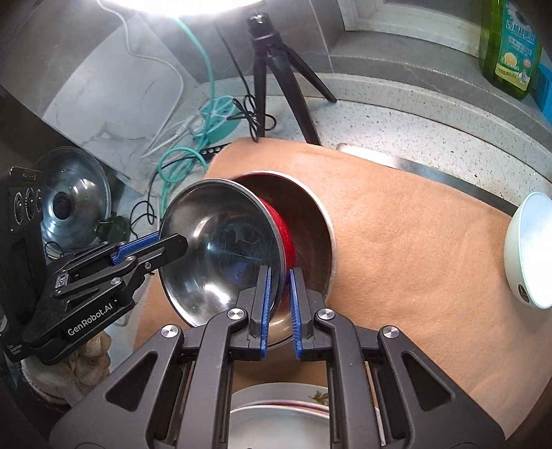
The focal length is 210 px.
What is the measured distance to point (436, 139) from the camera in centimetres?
22.7

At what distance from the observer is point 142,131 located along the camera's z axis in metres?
0.377

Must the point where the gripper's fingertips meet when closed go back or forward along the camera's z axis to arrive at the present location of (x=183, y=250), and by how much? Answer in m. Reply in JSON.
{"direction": "forward", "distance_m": 0.023}

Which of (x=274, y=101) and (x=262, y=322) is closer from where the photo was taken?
(x=262, y=322)

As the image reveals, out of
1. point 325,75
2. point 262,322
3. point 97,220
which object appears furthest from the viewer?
point 97,220

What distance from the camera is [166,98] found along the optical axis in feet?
1.285

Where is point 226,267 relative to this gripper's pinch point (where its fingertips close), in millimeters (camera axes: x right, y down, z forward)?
(-41, 2, 32)

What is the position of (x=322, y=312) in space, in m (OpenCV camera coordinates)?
(0.018, 0.038, 0.079)

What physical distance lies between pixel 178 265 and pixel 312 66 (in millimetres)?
341

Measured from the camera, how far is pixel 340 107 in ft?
1.003

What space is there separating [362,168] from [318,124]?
13.2 cm

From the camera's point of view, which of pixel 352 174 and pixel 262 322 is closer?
pixel 262 322

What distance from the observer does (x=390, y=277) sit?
171 millimetres

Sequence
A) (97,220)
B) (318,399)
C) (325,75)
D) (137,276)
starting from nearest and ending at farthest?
(137,276), (318,399), (325,75), (97,220)

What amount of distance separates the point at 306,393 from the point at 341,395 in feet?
0.465

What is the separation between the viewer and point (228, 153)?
298mm

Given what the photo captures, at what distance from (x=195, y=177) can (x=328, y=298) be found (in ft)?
1.027

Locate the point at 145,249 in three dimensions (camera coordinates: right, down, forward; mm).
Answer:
(-93, 22, 127)

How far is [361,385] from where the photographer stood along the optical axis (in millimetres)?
43

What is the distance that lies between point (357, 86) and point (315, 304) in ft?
1.042

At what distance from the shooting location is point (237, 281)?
158 mm

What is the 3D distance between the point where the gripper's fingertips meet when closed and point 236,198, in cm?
6.3

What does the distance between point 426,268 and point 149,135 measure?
0.547 m

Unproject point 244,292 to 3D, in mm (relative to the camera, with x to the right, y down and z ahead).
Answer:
(-15, 34, 93)

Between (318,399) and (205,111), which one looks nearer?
(318,399)

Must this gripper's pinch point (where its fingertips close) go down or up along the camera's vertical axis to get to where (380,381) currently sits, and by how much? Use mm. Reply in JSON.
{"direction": "down", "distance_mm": 22}

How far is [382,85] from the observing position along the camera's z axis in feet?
0.782
